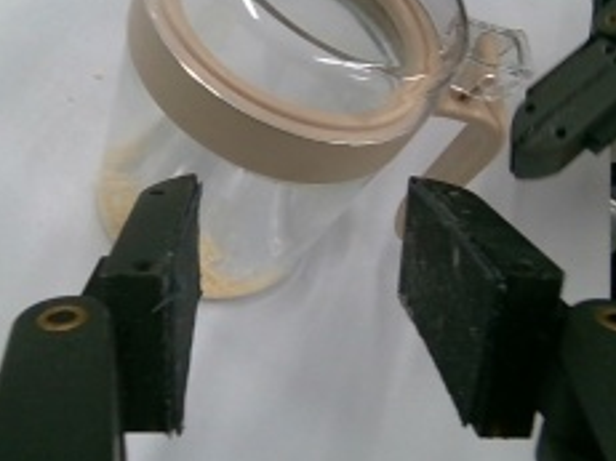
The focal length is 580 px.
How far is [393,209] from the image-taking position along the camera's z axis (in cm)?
24.8

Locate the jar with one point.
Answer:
(268, 123)

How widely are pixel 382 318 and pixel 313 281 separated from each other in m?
0.029

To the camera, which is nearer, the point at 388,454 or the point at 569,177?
the point at 388,454

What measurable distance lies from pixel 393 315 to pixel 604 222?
142 mm

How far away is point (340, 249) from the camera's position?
0.743 ft

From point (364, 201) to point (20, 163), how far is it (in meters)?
0.134

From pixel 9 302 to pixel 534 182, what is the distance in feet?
0.790

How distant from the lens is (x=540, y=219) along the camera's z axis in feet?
0.925

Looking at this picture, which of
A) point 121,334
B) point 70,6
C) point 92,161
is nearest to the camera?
point 121,334

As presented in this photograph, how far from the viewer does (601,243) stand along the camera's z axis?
0.955 feet

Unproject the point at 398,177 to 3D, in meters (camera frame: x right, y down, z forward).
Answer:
(0.039, -0.023, 0.258)

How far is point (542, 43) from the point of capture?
1.182 ft

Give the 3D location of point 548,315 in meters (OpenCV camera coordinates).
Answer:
(0.031, 0.011, 0.078)

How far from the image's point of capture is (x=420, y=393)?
0.688 feet

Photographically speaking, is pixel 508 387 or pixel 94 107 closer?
pixel 508 387

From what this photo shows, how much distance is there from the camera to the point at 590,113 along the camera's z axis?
6.81 inches

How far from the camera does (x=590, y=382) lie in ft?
0.222
